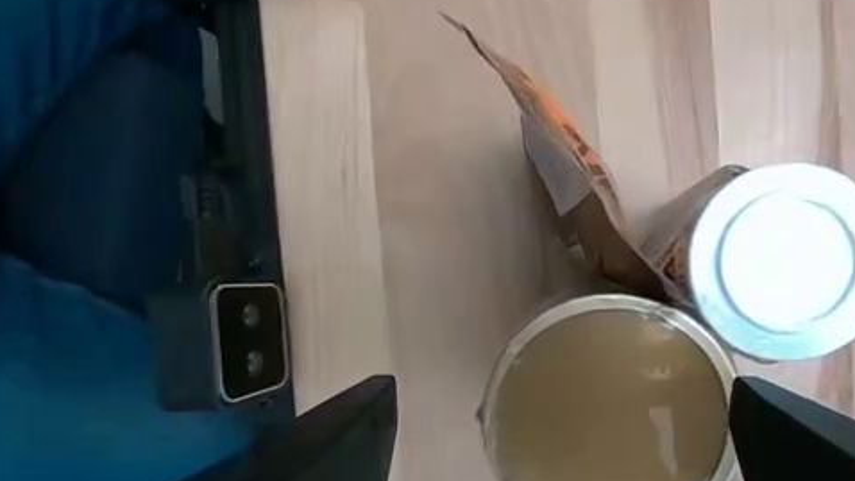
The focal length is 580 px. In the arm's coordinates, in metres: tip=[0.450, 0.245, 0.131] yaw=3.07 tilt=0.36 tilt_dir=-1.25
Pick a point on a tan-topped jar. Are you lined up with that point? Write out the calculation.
Tan-topped jar: at (605, 417)
Spot straight below the gripper: (569, 380)
Offset right in the picture ≈ 0.008 m
Offset up in the picture ≈ -0.008 m
Picture right, in the arm's axes = (cos(yaw), sin(yaw)) = (cos(3.07), sin(3.07)) = (-0.997, 0.072)
Picture up, in the arm's axes = (-sin(yaw), cos(yaw)) = (-0.072, -0.997)
Move = offset right × picture right + offset up × picture up = 0.008 × (-0.997, 0.072) + (-0.008) × (-0.072, -0.997) = (-0.007, 0.009) m
New position = tip + move = (0.450, 0.245) + (-0.007, 0.009) = (0.443, 0.254) m
Length of the move = √((-0.007)² + 0.009²) = 0.011 m
Lined up (within 0.02 m)? 0.011 < 0.02, so yes
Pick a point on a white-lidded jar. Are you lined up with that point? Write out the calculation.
White-lidded jar: at (789, 258)
Spot straight below the gripper: (569, 380)
Offset right in the picture ≈ 0.047 m
Offset up in the picture ≈ 0.027 m
Picture right, in the arm's axes = (cos(yaw), sin(yaw)) = (cos(3.07), sin(3.07)) = (-0.997, 0.072)
Picture up, in the arm's axes = (-sin(yaw), cos(yaw)) = (-0.072, -0.997)
Move = offset right × picture right + offset up × picture up = 0.047 × (-0.997, 0.072) + 0.027 × (-0.072, -0.997) = (-0.049, -0.024) m
New position = tip + move = (0.450, 0.245) + (-0.049, -0.024) = (0.401, 0.221) m
Length of the move = √((-0.049)² + (-0.024)²) = 0.055 m
Lined up (within 0.02 m)? 0.055 ≥ 0.02, so no
